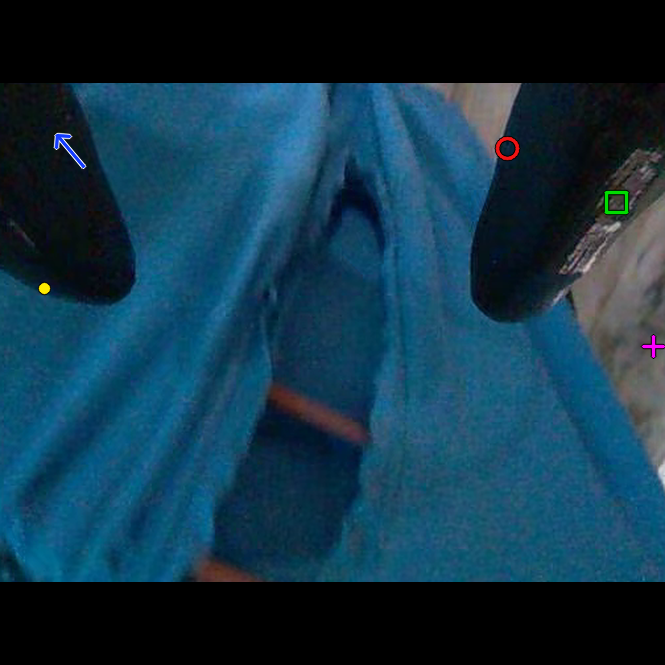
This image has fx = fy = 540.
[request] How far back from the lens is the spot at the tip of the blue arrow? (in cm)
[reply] 7.6 centimetres
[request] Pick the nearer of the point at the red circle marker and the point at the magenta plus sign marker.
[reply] the point at the red circle marker
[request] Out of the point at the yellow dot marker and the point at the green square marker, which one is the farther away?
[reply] the point at the yellow dot marker
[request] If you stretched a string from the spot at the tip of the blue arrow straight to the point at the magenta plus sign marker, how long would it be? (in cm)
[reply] 108.6 centimetres
